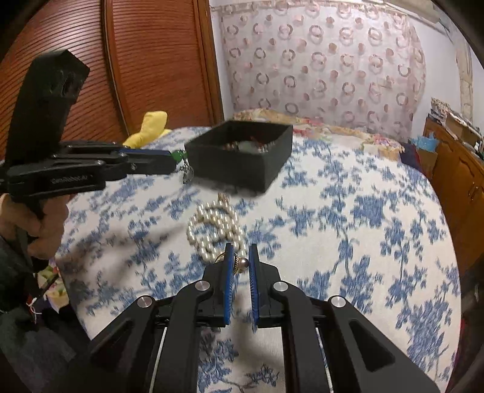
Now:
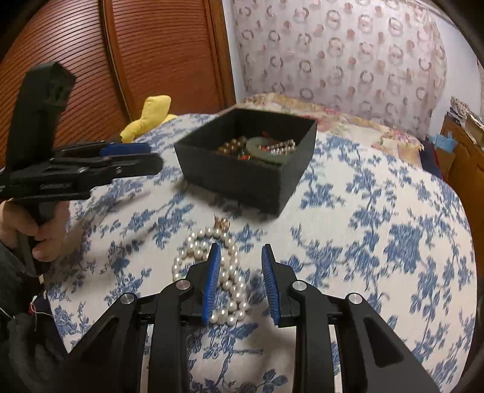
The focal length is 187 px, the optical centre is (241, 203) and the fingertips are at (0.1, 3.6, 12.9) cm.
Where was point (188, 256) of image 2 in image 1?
[199, 221]
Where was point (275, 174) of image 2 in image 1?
[261, 158]
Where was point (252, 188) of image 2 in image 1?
[245, 171]
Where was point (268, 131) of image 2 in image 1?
[255, 136]
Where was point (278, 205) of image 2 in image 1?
[264, 184]
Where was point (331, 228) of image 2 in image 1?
[306, 198]
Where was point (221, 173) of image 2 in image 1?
[222, 163]
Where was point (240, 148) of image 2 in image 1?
[234, 149]
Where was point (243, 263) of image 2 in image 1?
[242, 222]
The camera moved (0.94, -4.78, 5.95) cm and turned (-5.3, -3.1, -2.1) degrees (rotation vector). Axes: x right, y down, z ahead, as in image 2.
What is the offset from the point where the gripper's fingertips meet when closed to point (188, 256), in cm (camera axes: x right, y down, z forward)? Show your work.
Same point in image 1: (199, 221)
Lens distortion: small
Corrected for the turn = (199, 221) rotated by (5.3, 3.1, 2.1) degrees = (209, 202)
Parallax in y = 202 - 256 = -54 px
Pixels from centre = 202 - 203 = -1 px
Depth = (focal length * move down - pixels from centre * move ahead) / parallax = (187 * (-4.78) - (-1) * 5.95) / (-54) = (-893.86 - (-5.95)) / (-54) = -887.91 / (-54) = 16.4 cm
Right of the camera: about -4.9 cm
Down from the camera: about 4.9 cm
From the fingertips = (right, down, depth) - fingertips = (-4.9, 4.9, 16.4) - (0.1, 3.6, 12.9) = (-5.0, 1.3, 3.5) cm
Between the fingers? no
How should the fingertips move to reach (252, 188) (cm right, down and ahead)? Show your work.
Same point in image 1: (245, 171)
Lens distortion: small
Corrected for the turn = (245, 171) rotated by (5.3, 3.1, 2.1) degrees = (257, 153)
Parallax in y = 153 - 188 = -35 px
Pixels from centre = 153 - 203 = -50 px
Depth = (focal length * move down - pixels from centre * move ahead) / parallax = (187 * (-4.78) - (-50) * 5.95) / (-35) = (-893.86 - (-297.5)) / (-35) = -596.36 / (-35) = 17.0 cm
Right of the camera = (x - centre x) * depth / focal length = (252 - 241) * 17.0 / 187 = 1.0 cm
Down from the camera = (y - centre y) * depth / focal length = (188 - 203) * 17.0 / 187 = -1.4 cm
From the fingertips = (right, down, depth) - fingertips = (1.0, -1.4, 17.0) - (0.1, 3.6, 12.9) = (0.9, -5.0, 4.1) cm
Between the fingers? no
